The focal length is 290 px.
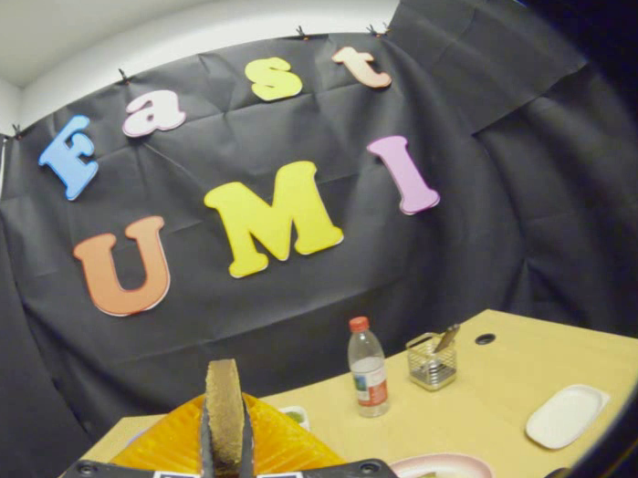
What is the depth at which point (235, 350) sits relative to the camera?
0.77 metres

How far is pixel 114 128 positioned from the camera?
78.6 cm

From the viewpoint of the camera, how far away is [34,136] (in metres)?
0.68

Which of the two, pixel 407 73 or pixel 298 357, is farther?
pixel 407 73

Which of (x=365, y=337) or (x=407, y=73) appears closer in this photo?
(x=365, y=337)

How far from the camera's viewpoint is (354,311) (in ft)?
2.88

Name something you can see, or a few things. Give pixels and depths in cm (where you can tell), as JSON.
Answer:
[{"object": "white tray", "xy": [564, 416]}, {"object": "plastic bottle", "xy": [368, 379], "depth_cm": 46.7}, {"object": "pink plate", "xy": [477, 468]}, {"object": "small clear container", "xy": [433, 361]}, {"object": "desk", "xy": [491, 387]}]

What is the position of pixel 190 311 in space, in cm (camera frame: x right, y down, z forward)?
(-36.1, 23.8, 75.7)

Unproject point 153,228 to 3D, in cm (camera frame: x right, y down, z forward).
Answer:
(-48.3, -4.4, 77.2)

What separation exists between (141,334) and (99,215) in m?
0.46

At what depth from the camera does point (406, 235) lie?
0.95m

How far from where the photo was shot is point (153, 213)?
782 mm

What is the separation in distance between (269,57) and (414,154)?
71.1cm

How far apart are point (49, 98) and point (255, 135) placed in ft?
3.81

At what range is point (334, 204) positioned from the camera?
0.92 metres

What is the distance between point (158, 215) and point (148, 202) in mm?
62

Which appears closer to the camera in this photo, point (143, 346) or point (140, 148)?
point (143, 346)

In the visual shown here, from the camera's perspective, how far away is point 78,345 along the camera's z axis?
602mm
